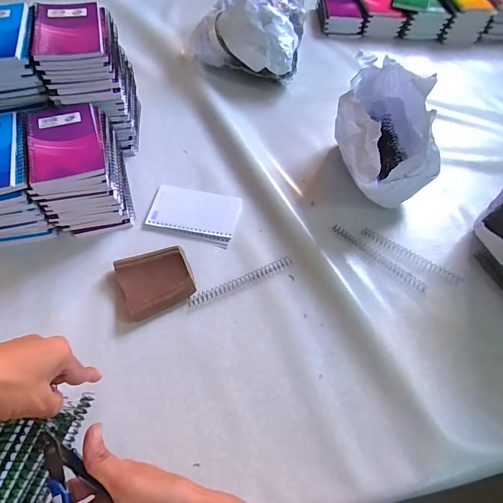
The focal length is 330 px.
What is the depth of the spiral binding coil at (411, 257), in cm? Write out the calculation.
Endpoints: (361, 230), (457, 281)
Real span: about 15.6 cm
Span in the image = sqrt((457 - 361)^2 + (281 - 230)^2) = 109 px
Depth = focal length * real span / span in the image = 330 * 15.6 / 109 = 47.2 cm
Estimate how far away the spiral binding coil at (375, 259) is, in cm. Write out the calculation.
Endpoints: (333, 226), (425, 290)
Real span: about 16.1 cm
Span in the image = sqrt((425 - 333)^2 + (290 - 226)^2) = 112 px
Depth = focal length * real span / span in the image = 330 * 16.1 / 112 = 47.4 cm
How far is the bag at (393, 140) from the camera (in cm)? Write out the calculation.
Endpoints: (386, 55), (386, 208)
Real span: about 23.7 cm
Span in the image = 208 - 55 = 153 px
Depth = focal length * real span / span in the image = 330 * 23.7 / 153 = 51.1 cm
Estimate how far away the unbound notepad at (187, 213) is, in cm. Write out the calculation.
Endpoints: (153, 200), (236, 224)
Real span: about 13.2 cm
Span in the image = sqrt((236 - 153)^2 + (224 - 200)^2) = 86 px
Depth = focal length * real span / span in the image = 330 * 13.2 / 86 = 50.7 cm
